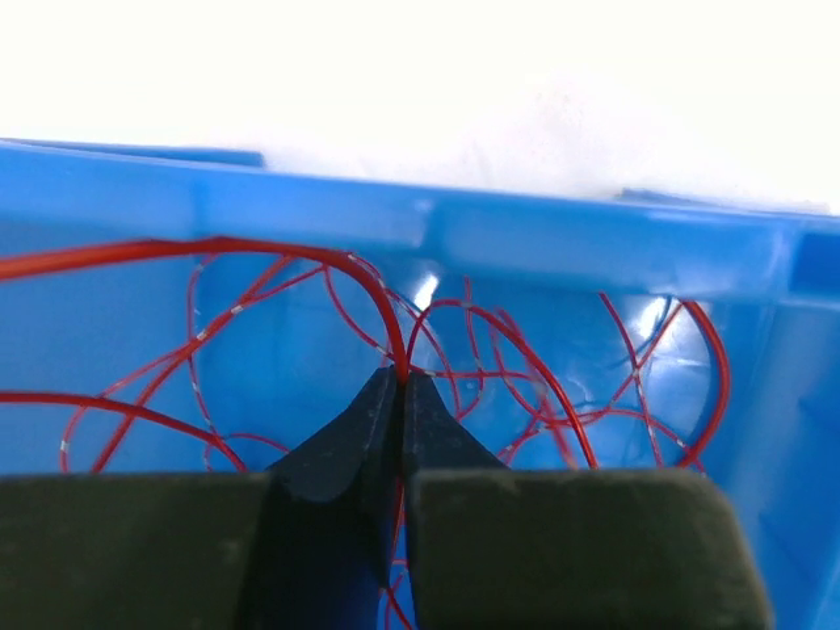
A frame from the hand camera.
(1) how far do I still have to push forward to be even with the blue bin at (x=284, y=368)
Solution: Close to 3.2 cm.
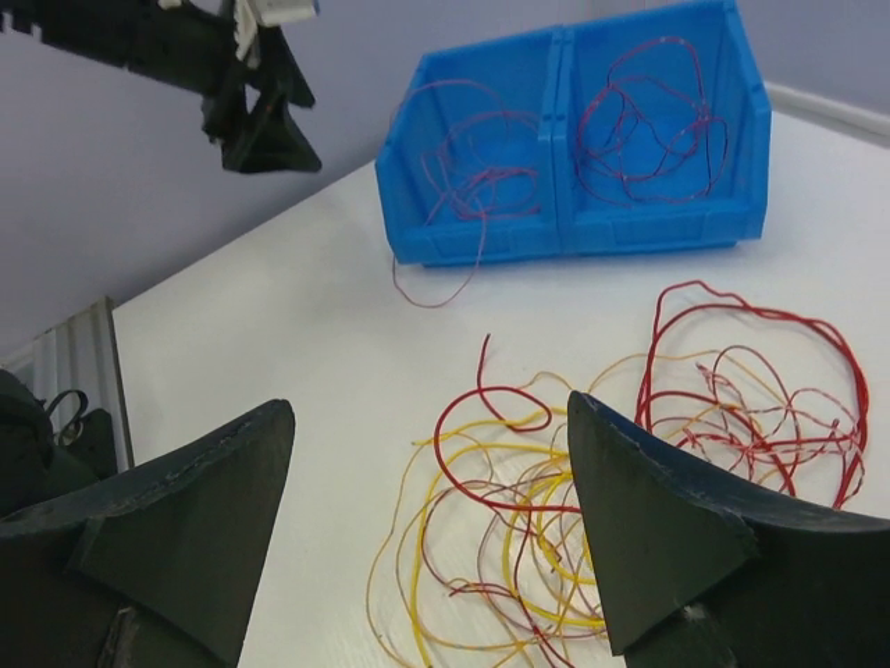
(2) how far do I still have to push forward to be even with the blue bin at (x=431, y=233)
Solution: Close to 30.0 cm.
